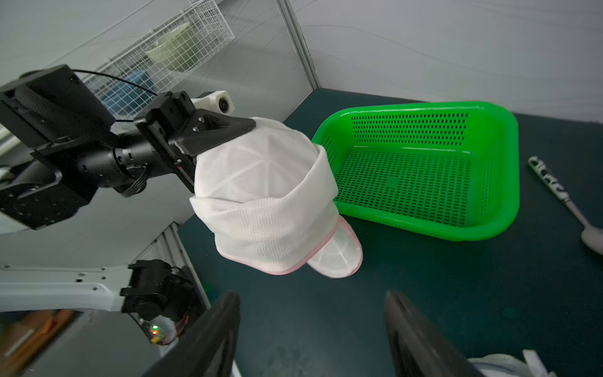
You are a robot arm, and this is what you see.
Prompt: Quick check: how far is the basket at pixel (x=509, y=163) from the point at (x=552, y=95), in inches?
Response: 10.4 inches

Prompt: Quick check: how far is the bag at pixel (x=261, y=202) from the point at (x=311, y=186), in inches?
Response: 2.0 inches

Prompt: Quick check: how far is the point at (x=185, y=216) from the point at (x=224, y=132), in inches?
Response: 25.8 inches

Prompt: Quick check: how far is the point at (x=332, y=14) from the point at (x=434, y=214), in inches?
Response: 23.3 inches

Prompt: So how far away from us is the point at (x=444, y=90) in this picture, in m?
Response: 0.568 meters

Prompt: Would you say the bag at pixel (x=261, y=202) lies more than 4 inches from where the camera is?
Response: yes

